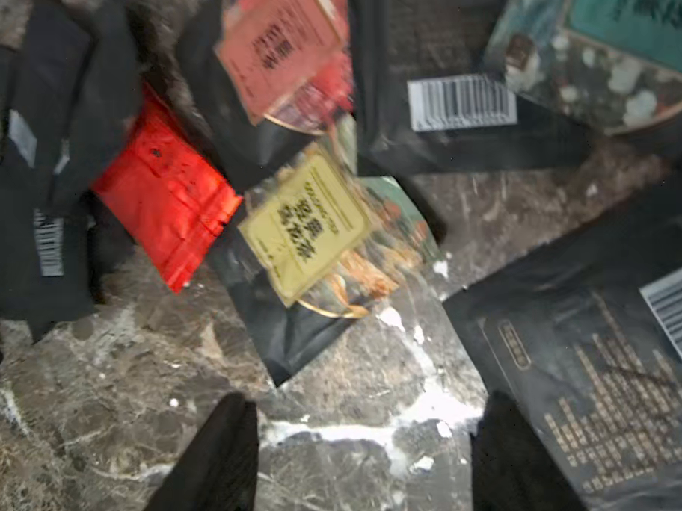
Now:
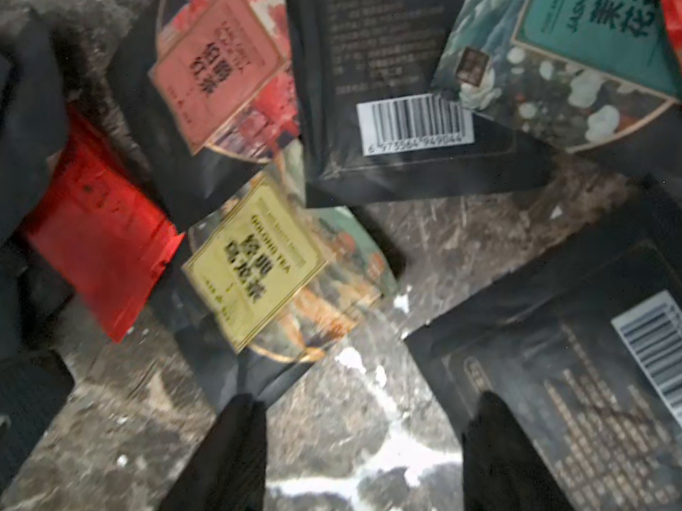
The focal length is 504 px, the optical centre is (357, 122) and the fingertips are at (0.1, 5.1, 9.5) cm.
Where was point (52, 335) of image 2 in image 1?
[114, 286]
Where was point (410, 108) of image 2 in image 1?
[458, 88]
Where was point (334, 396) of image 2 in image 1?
[374, 351]
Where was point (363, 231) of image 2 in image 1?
[407, 201]
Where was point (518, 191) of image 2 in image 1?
[556, 169]
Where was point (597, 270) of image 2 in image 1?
[629, 244]
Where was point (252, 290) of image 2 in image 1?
[302, 251]
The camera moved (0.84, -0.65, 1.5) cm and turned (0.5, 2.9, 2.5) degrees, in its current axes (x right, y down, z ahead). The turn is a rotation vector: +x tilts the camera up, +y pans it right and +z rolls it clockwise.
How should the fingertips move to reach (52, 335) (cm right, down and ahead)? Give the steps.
Match in image 1: (114, 286)
Lens distortion: small
Corrected for the turn = (114, 286) rotated by (-0.5, -2.9, -2.5) degrees = (89, 307)
Parallax in x = 89 - 52 = 37 px
Pixels from centre = 89 - 357 = -268 px
Depth = (focal length × move right - pixels from centre × move ahead) / parallax = (504 × 0.84 - (-268) × 1.5) / 37 = (423.36 - (-402)) / 37 = 825.36 / 37 = 22.3 cm
Right of the camera ≈ -13.5 cm
Down from the camera ≈ 8.8 cm
Offset = (right, down, depth) - fingertips = (-13.5, 8.8, 22.3) - (0.1, 5.1, 9.5) = (-13.6, 3.7, 12.8) cm
Between the fingers? no
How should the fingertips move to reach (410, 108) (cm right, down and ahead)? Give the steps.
Match in image 1: (458, 88)
Lens distortion: small
Corrected for the turn = (458, 88) rotated by (-0.5, -2.9, -2.5) degrees = (430, 89)
Parallax in x = 430 - 410 = 20 px
Pixels from centre = 430 - 357 = 73 px
Depth = (focal length × move right - pixels from centre × move ahead) / parallax = (504 × 0.84 - 73 × 1.5) / 20 = (423.36 - 109.5) / 20 = 313.86 / 20 = 15.7 cm
Right of the camera = (x - centre x) × depth / focal length = (410 - 357) × 15.7 / 504 = 1.7 cm
Down from the camera = (y - centre y) × depth / focal length = (108 - 122) × 15.7 / 504 = -0.4 cm
Offset = (right, down, depth) - fingertips = (1.7, -0.4, 15.7) - (0.1, 5.1, 9.5) = (1.6, -5.5, 6.2) cm
Between the fingers? no
